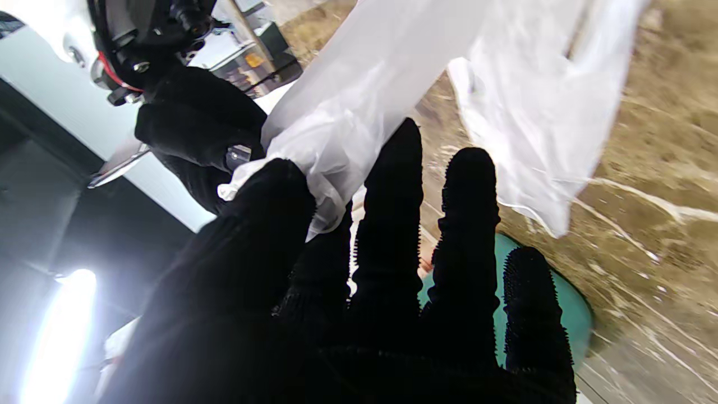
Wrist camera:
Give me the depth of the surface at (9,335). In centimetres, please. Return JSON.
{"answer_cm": 211}
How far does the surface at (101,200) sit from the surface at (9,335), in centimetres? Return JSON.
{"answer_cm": 147}
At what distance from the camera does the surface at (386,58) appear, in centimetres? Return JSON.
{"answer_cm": 11}
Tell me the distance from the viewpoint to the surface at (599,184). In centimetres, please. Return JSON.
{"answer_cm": 20}
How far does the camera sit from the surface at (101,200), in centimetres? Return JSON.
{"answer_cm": 318}
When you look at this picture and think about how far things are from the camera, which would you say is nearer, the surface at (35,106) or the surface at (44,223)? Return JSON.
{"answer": "surface at (44,223)"}
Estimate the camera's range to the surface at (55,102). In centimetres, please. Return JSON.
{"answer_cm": 325}
